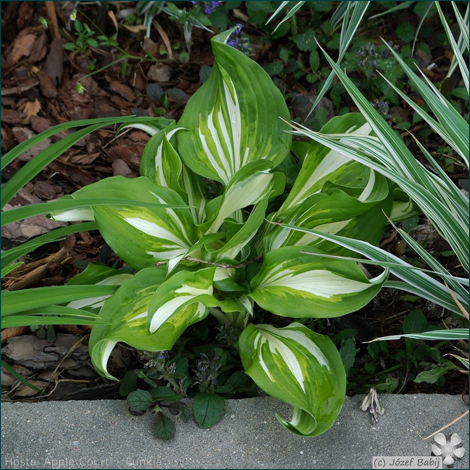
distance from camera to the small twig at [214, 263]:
556 millimeters
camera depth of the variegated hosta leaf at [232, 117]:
602 millimeters
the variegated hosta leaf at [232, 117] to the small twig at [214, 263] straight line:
133 millimeters
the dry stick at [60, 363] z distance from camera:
621 millimeters
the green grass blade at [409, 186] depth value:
511 millimeters
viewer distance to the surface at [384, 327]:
638 millimeters
